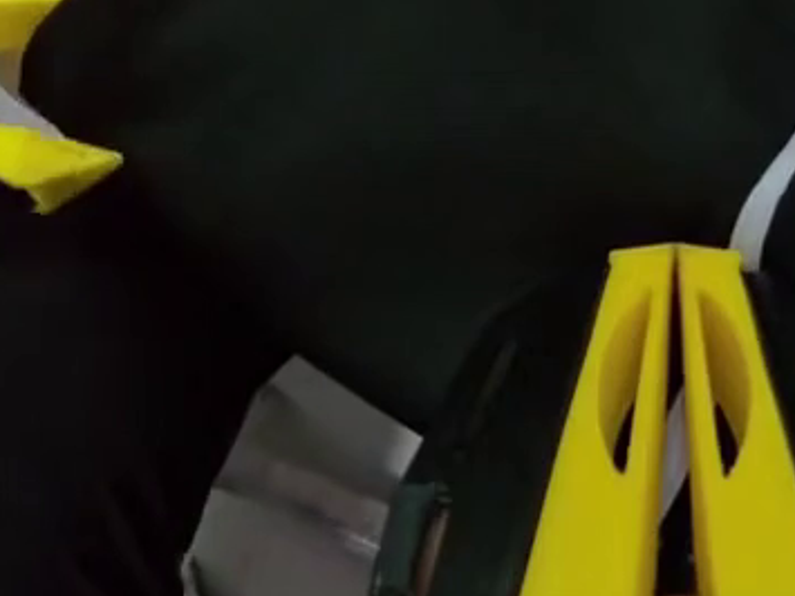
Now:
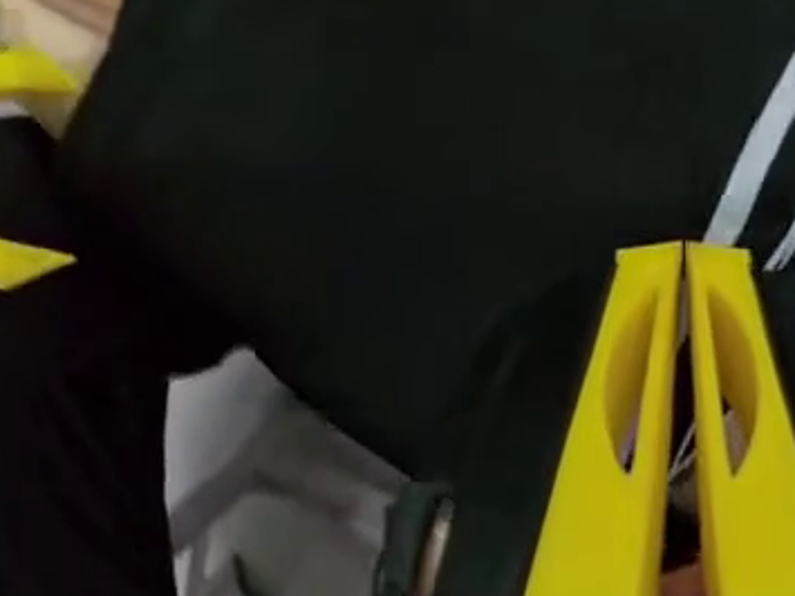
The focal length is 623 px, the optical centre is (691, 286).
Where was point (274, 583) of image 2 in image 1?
[231, 587]
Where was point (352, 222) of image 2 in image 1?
[365, 146]
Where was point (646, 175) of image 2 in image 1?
[709, 97]
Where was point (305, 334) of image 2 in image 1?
[302, 281]
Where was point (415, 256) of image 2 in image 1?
[440, 185]
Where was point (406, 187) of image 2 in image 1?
[431, 104]
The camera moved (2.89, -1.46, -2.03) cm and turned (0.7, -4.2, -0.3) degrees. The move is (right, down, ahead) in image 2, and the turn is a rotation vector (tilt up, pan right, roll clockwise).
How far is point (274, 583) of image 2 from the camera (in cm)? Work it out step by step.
Match in image 1: (231, 587)
Lens distortion: too large to triangulate
Depth by eye: about 68.3 cm
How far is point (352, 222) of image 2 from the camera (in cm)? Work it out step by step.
Match in image 1: (365, 146)
Lens distortion: too large to triangulate
Depth by eye: about 16.6 cm
